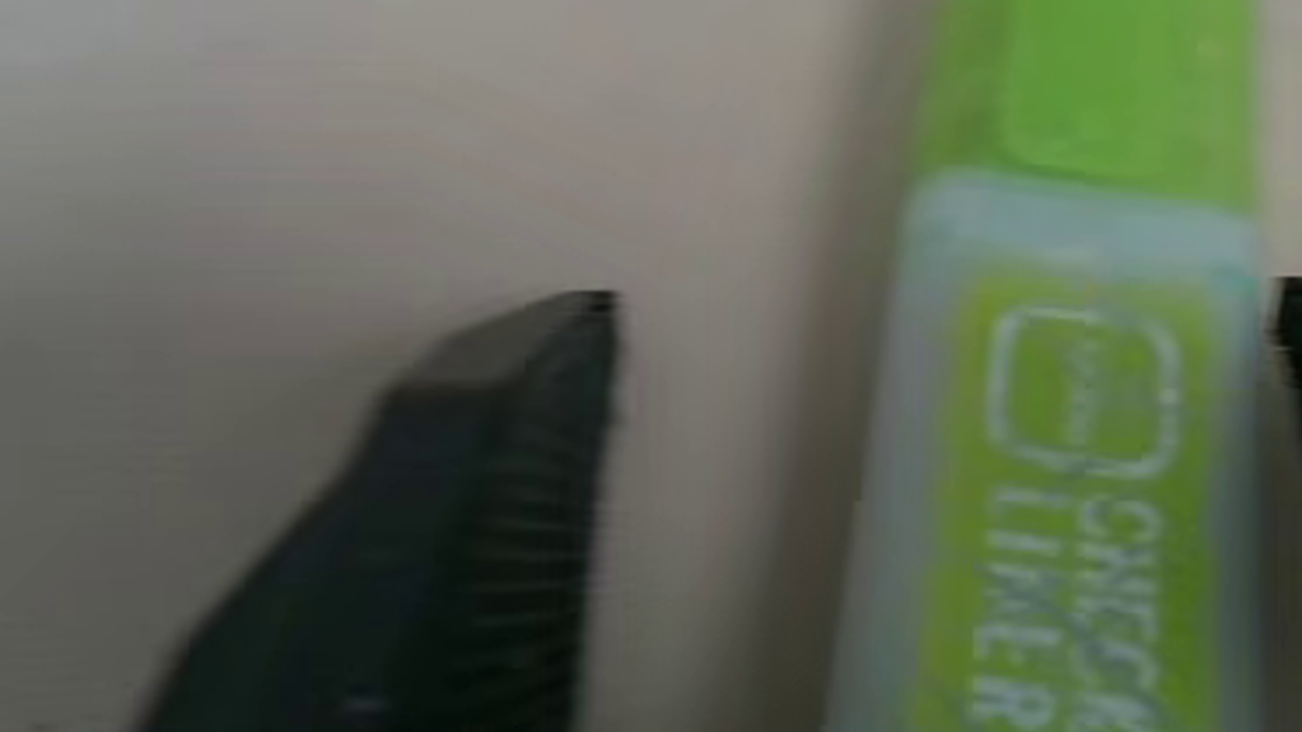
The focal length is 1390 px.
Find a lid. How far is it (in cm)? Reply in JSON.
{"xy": [1097, 19], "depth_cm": 11.0}
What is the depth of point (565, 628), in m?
0.084
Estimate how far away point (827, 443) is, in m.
0.112
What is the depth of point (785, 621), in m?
0.103
